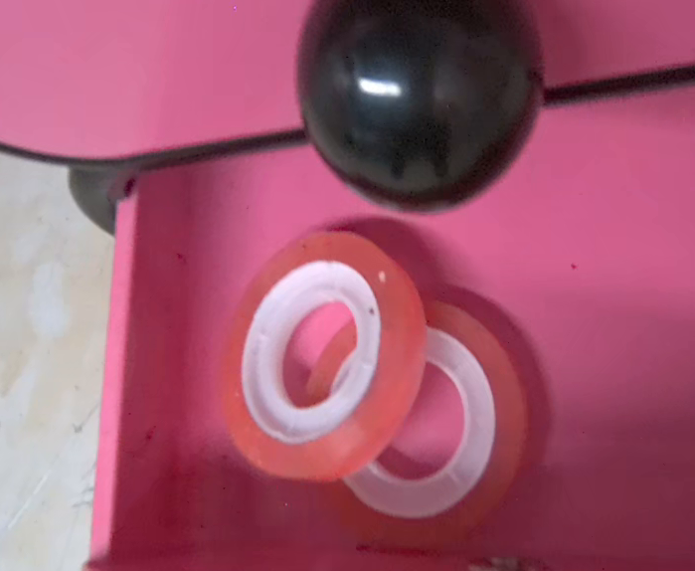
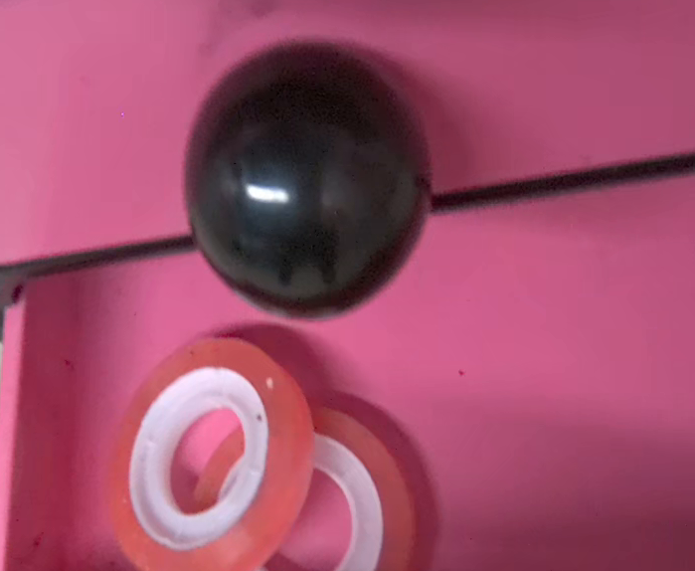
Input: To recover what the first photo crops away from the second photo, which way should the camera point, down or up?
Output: up
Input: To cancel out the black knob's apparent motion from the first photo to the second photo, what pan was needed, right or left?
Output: left
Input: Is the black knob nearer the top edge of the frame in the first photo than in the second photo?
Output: yes
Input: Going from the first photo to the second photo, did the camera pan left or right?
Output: right
